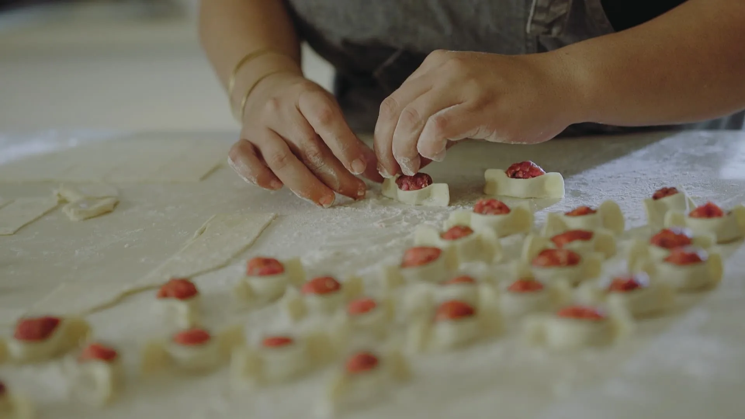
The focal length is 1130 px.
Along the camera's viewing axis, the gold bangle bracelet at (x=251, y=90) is 83.3 centimeters out.
